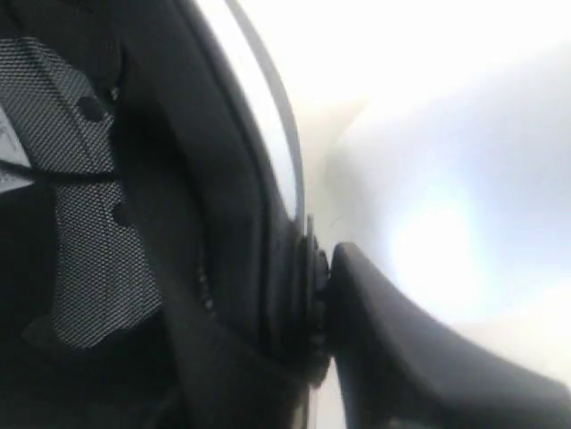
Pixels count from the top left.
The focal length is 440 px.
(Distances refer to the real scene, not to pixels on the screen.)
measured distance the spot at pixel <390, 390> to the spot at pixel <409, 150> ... 25.8 cm
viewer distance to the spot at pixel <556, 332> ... 30.3 cm
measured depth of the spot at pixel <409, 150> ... 30.6 cm
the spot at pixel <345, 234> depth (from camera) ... 28.8 cm
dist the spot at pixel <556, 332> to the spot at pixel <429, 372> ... 29.6 cm
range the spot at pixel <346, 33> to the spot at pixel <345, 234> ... 14.3 cm
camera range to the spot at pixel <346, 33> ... 31.5 cm
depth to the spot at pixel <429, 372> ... 6.6 cm
